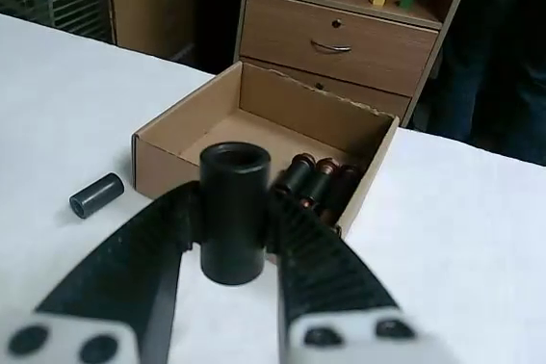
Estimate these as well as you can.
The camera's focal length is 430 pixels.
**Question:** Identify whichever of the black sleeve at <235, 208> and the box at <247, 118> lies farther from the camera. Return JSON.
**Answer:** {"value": "box"}

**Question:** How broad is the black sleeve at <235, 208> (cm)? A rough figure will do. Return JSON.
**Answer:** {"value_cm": 2}

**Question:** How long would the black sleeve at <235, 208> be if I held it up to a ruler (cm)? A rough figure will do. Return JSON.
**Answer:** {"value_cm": 4}

